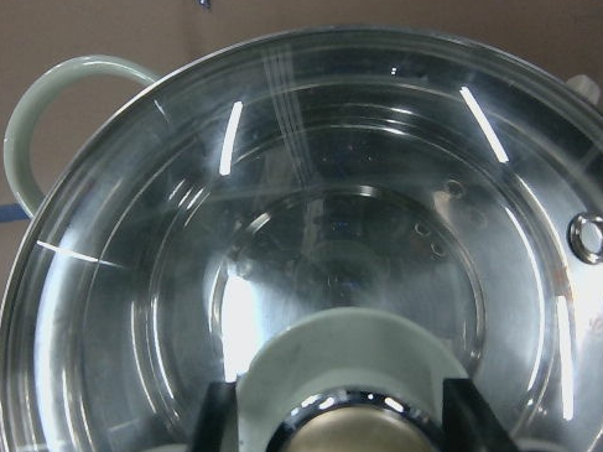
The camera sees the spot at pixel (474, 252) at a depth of 27.5 centimetres.
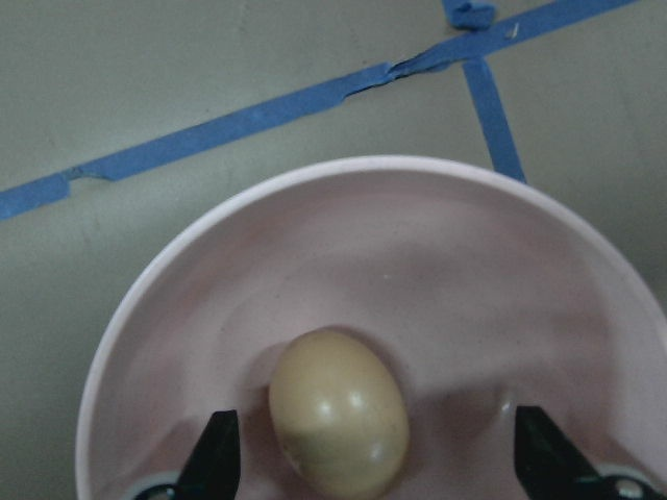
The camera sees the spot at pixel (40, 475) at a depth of 18.7 centimetres.
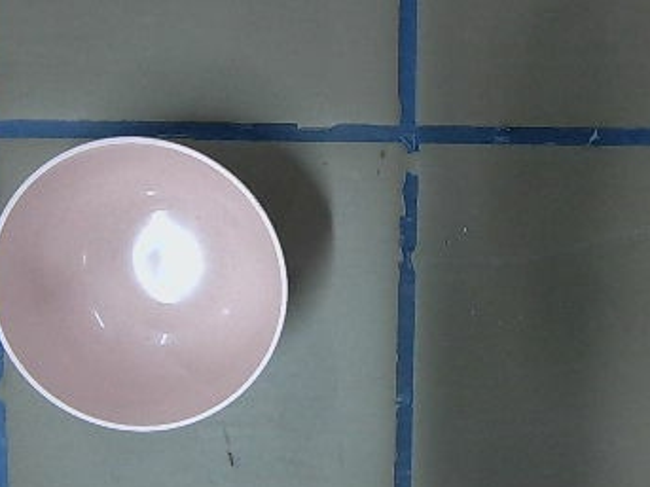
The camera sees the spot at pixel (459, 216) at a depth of 49.3 centimetres.
